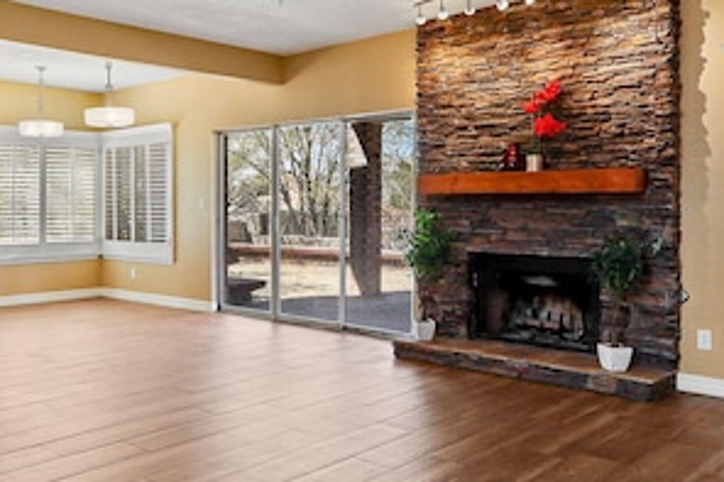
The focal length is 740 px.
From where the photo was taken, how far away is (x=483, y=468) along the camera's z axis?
3.62 meters

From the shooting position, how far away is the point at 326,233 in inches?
300

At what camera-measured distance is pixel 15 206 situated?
9287 mm

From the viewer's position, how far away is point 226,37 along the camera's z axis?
22.6 feet

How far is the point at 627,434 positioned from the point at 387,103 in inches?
148

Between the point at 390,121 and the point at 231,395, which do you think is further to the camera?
the point at 390,121

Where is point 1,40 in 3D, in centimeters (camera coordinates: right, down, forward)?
(-276, -153, 541)

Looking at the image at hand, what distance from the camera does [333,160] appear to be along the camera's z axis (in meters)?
7.48

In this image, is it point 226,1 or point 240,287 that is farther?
point 240,287

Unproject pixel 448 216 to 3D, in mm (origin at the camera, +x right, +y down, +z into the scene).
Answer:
(721, -220, 6340)

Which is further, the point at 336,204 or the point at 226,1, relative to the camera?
the point at 336,204

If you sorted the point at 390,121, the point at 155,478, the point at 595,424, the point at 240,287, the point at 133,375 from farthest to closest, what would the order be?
the point at 240,287
the point at 390,121
the point at 133,375
the point at 595,424
the point at 155,478

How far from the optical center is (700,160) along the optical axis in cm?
507

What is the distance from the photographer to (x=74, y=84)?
9.33m

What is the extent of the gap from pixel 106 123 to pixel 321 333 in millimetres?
3206

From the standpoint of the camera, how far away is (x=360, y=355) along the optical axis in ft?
20.5

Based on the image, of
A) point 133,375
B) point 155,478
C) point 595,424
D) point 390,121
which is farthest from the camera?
point 390,121

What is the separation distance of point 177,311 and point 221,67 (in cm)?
313

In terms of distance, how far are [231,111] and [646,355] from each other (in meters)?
5.21

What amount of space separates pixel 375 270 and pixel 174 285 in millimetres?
3057

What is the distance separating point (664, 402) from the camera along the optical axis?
4923 millimetres

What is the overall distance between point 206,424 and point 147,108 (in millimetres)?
6168

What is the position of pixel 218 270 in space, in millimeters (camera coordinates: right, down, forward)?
(-1714, 335, 8669)
